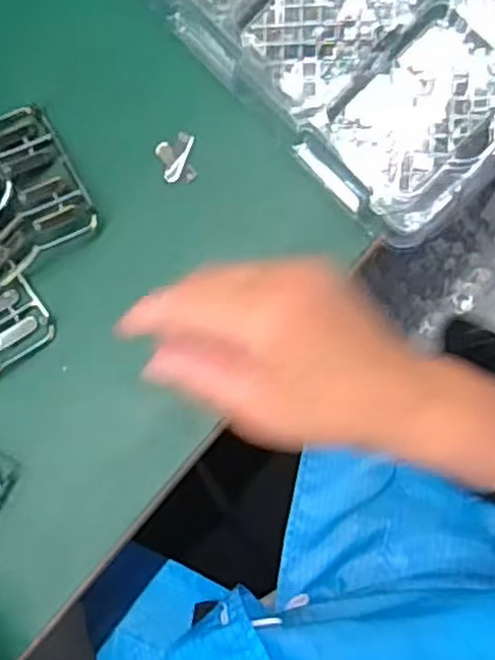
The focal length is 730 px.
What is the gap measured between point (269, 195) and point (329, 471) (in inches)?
10.18

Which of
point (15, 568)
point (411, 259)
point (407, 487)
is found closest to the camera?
point (15, 568)

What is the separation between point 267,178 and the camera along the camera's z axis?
447 millimetres

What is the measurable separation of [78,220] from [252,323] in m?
0.181

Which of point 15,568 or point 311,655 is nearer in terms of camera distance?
point 311,655

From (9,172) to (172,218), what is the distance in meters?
0.100

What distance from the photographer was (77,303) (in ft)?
1.474

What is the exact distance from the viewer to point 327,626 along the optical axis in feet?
1.088

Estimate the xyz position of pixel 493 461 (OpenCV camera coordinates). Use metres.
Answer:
(0.113, 0.061, 0.333)

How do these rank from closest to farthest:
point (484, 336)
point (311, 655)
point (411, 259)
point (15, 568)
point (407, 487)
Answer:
point (311, 655), point (484, 336), point (15, 568), point (407, 487), point (411, 259)

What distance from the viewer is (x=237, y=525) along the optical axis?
0.689 meters

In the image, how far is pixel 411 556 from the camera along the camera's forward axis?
1.729 feet

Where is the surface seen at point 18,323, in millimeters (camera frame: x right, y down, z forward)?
(-140, -3, 447)

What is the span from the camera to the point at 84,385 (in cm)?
44.3

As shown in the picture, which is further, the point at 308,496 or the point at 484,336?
the point at 308,496

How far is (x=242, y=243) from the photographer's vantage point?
1.489ft

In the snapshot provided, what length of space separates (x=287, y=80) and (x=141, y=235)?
0.121 meters

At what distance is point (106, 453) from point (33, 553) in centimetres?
8.0

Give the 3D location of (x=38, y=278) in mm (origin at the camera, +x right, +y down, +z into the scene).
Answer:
(-129, -31, 453)

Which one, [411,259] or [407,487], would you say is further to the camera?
[411,259]

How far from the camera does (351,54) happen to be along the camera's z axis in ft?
1.435

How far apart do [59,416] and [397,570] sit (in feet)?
0.880

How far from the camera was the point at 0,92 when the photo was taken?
0.476 m
